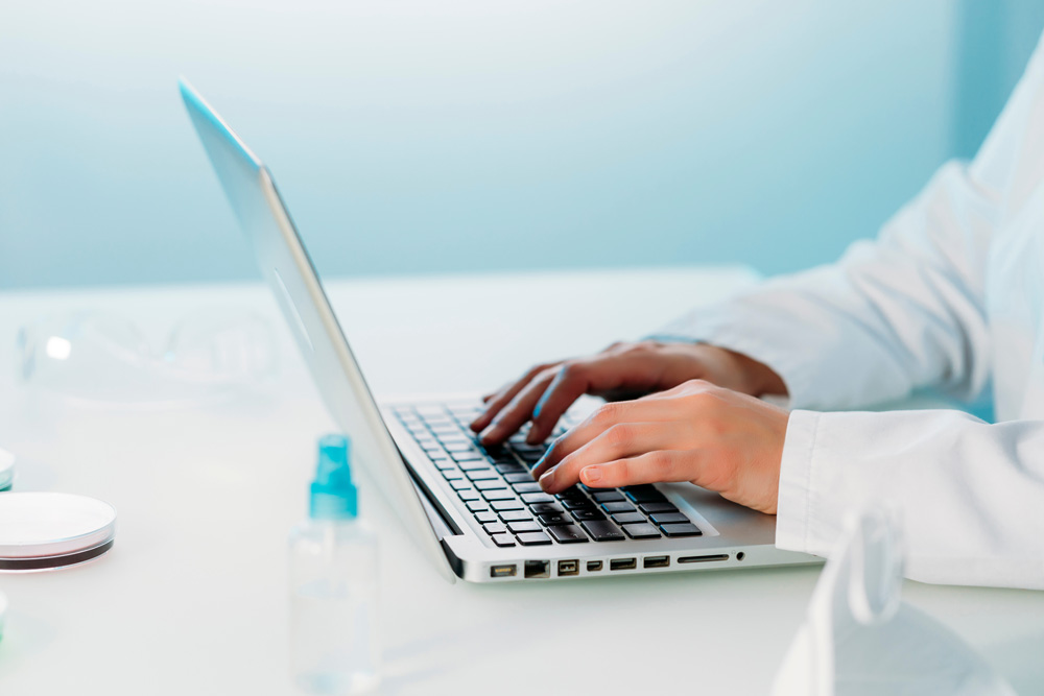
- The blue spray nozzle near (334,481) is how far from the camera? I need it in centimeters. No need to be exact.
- About 76 cm.
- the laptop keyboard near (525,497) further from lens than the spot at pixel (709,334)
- No.
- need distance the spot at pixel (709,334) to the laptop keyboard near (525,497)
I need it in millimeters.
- About 350 mm.
